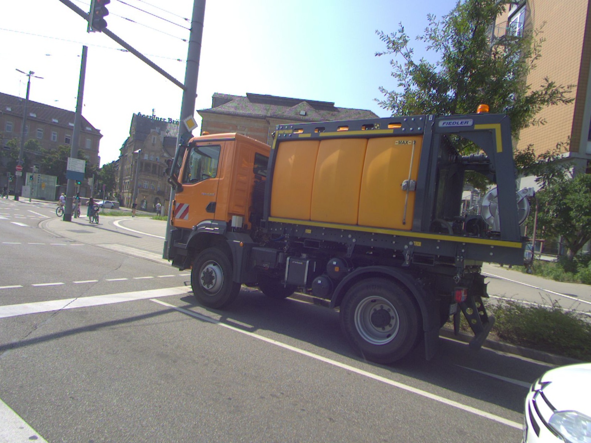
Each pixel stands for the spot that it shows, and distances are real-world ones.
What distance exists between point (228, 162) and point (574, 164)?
584 cm

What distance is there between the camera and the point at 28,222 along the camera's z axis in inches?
757

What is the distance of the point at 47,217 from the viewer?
23721mm

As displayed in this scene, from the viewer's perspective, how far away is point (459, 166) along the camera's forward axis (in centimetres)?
627

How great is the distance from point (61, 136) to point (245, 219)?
90814 millimetres

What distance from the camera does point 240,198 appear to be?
6479 mm

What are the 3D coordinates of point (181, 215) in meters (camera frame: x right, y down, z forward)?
(-2.15, -0.11, 6.84)

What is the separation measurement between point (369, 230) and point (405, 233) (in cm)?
47

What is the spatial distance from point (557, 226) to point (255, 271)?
2361 centimetres

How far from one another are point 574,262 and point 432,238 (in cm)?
2402

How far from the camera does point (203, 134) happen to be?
22.7 feet

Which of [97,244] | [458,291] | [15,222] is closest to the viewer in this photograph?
[458,291]

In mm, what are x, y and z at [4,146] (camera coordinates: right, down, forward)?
(-58753, -14585, 73255)

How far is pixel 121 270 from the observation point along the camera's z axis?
29.3ft

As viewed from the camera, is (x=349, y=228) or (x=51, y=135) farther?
(x=51, y=135)

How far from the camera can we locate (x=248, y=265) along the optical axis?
5.92 m

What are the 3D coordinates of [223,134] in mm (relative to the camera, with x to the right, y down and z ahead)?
(-1293, -1499, 6539)

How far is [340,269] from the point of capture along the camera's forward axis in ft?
16.6

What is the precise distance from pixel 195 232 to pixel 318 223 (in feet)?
8.34

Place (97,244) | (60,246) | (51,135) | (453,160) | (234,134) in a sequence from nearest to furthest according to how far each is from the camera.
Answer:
(453,160), (234,134), (60,246), (97,244), (51,135)

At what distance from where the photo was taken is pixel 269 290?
798 cm

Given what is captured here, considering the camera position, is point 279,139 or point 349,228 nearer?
point 349,228

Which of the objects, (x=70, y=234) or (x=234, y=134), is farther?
(x=70, y=234)
